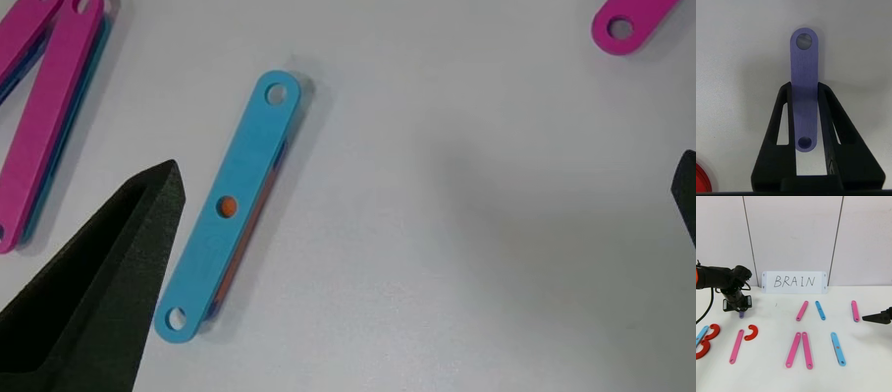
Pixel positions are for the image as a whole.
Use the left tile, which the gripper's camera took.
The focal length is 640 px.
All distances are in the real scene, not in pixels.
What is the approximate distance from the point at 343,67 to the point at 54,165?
145 mm

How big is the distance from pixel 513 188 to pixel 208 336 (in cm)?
14.0

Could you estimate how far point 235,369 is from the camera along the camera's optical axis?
0.871 ft

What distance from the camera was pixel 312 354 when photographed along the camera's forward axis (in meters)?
0.257

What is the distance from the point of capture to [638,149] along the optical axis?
230mm

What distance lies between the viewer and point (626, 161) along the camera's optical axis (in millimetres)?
231

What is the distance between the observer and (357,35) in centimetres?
26.7

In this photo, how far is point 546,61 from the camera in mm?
244

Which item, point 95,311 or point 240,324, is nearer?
point 95,311

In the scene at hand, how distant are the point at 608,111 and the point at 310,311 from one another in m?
0.139

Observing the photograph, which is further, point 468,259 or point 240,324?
point 240,324

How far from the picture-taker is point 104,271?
9.2 cm

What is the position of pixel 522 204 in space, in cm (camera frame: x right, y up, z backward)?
(6.6, -0.3, -24.0)

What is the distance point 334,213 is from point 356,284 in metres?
0.030

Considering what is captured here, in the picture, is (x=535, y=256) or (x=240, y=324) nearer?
(x=535, y=256)

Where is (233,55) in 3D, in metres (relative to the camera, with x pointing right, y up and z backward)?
(-0.050, 0.061, -0.283)

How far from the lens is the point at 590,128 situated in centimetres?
23.6

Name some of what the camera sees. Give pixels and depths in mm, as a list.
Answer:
- light-blue strip (233,204): 267 mm
